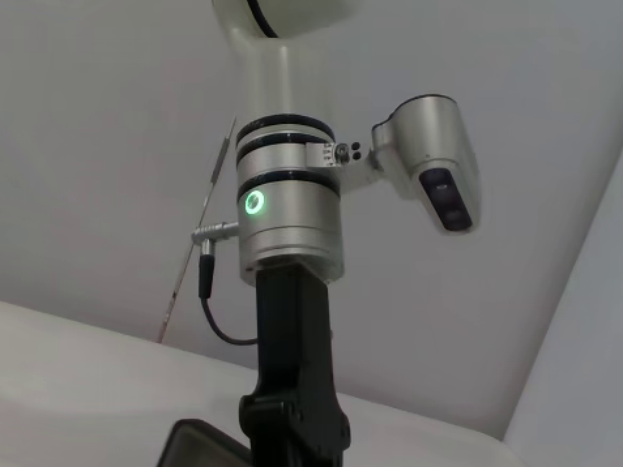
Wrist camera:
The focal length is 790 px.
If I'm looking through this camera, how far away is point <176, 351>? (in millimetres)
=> Around 738 millimetres
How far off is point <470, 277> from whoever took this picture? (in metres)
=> Around 0.78 metres
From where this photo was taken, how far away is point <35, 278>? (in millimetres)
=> Around 716 millimetres
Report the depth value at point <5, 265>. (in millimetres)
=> Around 709 millimetres
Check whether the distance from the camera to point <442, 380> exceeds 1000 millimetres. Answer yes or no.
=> No
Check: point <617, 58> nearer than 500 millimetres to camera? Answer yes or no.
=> No
